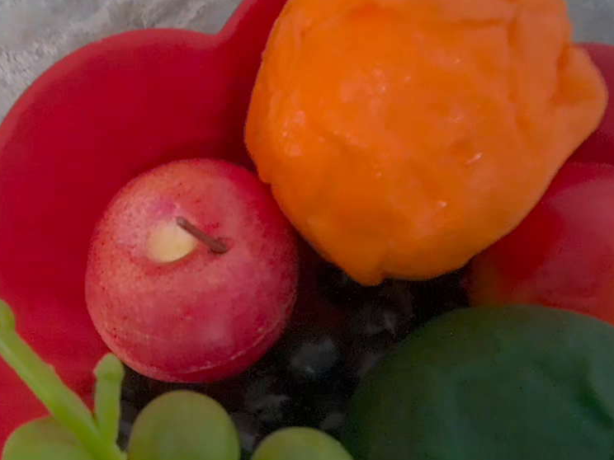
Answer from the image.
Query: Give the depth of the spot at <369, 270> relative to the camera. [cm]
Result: 14.7 centimeters
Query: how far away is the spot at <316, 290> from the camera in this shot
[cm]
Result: 17.3 centimeters
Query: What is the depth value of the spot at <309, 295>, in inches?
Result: 6.8 inches
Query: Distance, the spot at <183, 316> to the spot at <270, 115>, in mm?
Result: 49 millimeters
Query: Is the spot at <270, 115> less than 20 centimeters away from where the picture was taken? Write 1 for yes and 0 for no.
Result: 1
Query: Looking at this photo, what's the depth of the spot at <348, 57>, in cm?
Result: 12.7 centimeters
